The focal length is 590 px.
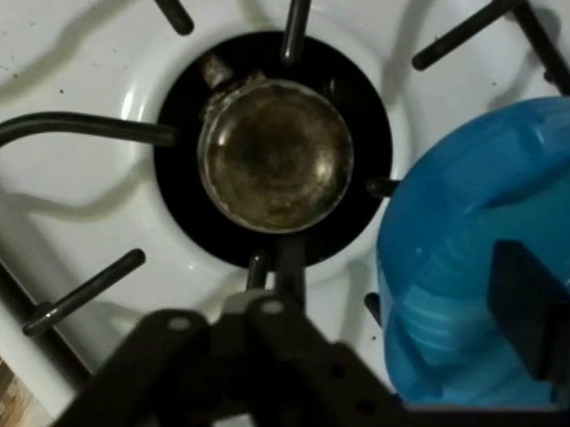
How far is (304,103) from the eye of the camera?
0.755 ft

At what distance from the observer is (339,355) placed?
0.331ft

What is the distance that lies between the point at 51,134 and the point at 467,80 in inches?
6.86

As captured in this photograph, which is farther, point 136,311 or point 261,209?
point 136,311

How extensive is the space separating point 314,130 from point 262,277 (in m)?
0.06

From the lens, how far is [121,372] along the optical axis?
0.334 feet

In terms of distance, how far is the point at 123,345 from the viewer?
4.27 inches

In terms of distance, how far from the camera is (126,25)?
0.789 feet

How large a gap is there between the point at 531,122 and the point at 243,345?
10.1cm

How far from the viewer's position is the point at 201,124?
247 millimetres

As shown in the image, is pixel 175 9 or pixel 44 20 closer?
pixel 175 9

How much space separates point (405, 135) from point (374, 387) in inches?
6.84

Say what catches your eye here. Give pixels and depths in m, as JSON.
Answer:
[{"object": "bowl", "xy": [477, 164], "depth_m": 0.160}]

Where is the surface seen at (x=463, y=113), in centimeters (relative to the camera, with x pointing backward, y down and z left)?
(-25.0, -4.3, -7.6)

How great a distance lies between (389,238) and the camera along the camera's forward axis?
0.18 meters

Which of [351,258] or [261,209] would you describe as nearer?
[261,209]

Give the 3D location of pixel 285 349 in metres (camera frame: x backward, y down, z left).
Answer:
(-0.106, 0.024, 0.000)

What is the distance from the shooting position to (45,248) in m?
0.25
